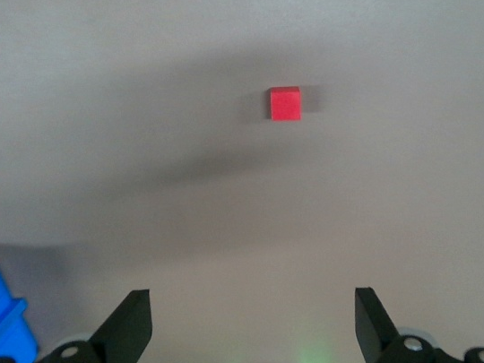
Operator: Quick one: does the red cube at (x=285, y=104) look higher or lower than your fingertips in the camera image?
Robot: Higher.
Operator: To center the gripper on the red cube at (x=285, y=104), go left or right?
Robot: Right.
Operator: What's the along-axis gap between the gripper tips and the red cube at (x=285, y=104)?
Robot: 10.7 inches.
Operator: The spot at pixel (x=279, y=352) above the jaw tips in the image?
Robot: No.
